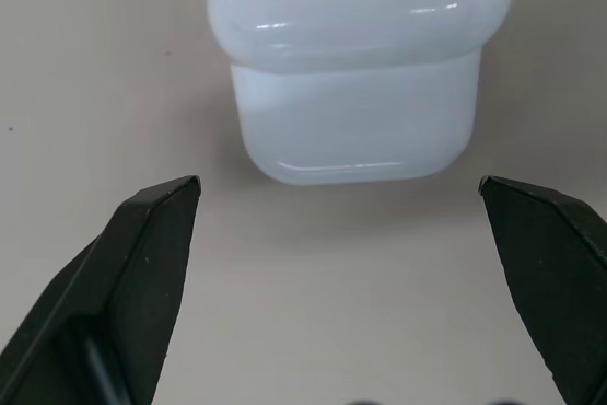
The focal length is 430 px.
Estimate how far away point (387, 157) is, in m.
0.086
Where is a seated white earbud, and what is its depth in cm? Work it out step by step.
Pixel: (351, 37)
Endpoints: (232, 71), (480, 47)
Span in the image = √((480 - 232)² + (71 - 47)²) = 249 px
Physical span ≈ 4.6 cm
Depth = focal length · physical span / span in the image = 430 · 4.6 / 249 = 7.9 cm
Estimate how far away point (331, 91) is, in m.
0.080
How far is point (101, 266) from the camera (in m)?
0.063
